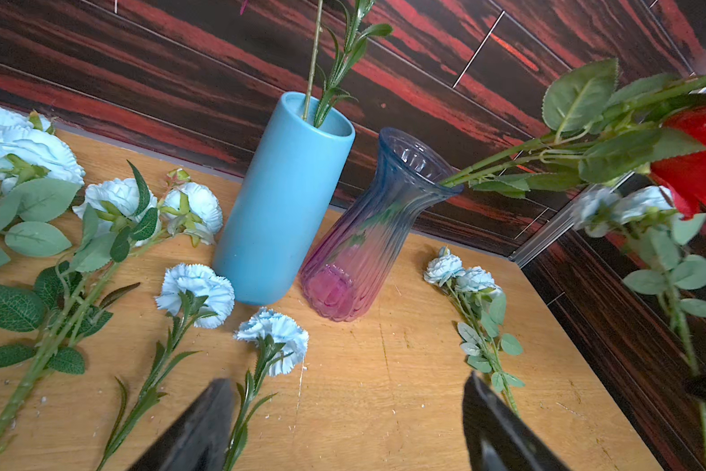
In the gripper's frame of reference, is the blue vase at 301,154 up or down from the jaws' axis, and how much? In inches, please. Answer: up: 0.8 in
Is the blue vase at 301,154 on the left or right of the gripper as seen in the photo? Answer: left
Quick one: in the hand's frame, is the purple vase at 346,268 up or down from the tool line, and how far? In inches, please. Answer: down: 4.5 in
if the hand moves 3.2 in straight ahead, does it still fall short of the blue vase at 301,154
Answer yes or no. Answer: yes
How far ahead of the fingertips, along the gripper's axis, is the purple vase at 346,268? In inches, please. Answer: 8.8 in
